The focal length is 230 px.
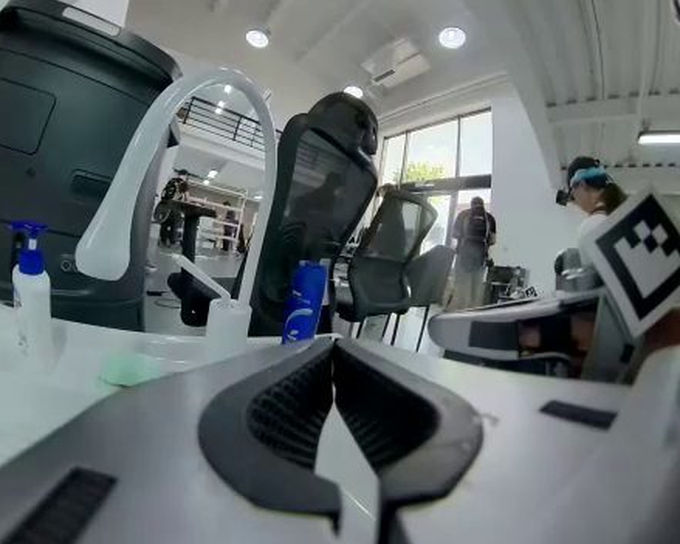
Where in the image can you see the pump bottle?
[30,292]

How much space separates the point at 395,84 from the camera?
14.920 ft

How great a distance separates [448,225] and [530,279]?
2100 millimetres

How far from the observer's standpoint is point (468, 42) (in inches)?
113.67

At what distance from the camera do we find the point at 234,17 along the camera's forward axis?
271.8cm

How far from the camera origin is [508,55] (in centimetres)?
112.6

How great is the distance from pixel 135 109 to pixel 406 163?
6392mm

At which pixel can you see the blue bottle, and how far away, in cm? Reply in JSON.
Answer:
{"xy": [304, 302], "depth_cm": 36.4}

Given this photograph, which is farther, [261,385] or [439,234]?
[439,234]

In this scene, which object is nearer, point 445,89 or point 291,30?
point 291,30

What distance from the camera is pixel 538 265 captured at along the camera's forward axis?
338.0 centimetres

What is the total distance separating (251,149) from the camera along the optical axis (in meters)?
4.830

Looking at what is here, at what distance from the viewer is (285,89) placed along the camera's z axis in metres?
4.438

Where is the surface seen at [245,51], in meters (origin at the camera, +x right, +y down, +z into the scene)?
(-2.053, -4.618, 3.399)

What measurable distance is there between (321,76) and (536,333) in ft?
21.921

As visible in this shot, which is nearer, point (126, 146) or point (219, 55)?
point (126, 146)

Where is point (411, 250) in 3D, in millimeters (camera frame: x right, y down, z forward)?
(397, -113, 1274)

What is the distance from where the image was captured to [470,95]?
12.716 ft

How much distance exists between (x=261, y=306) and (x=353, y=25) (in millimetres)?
5475
